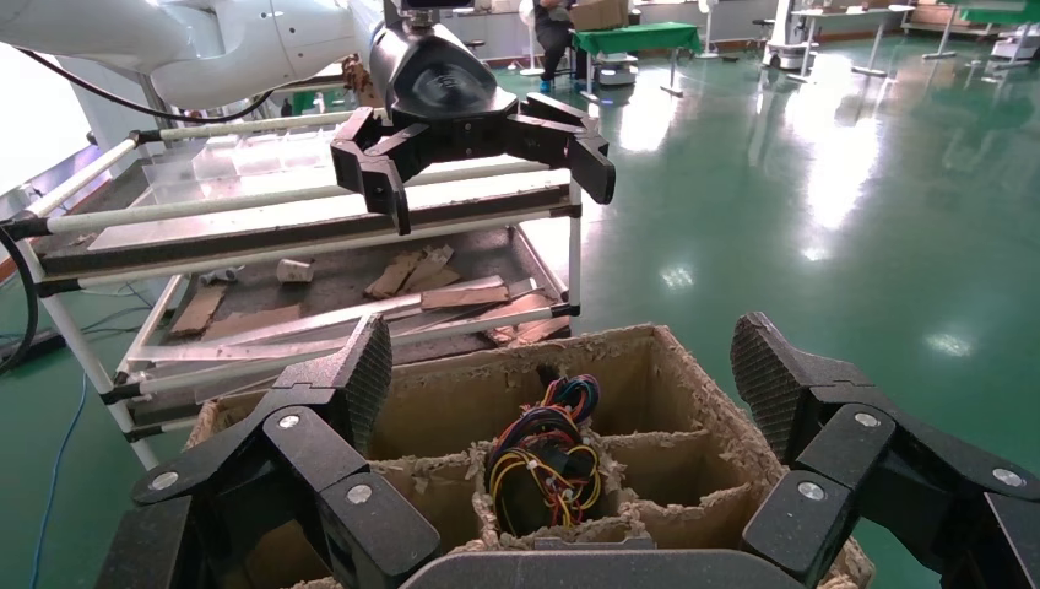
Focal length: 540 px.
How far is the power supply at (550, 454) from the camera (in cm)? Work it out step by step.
Actual size ≈ 8.4 cm
Edges: (484, 459), (597, 452)
Size in pixels = sqrt((597 - 484)^2 + (459 - 452)^2) = 113 px
Depth = focal length * actual size / size in pixels = 540 * 8.4 / 113 = 40.1 cm
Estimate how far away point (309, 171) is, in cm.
129.9
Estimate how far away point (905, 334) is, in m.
2.11
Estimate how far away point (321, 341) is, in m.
1.38
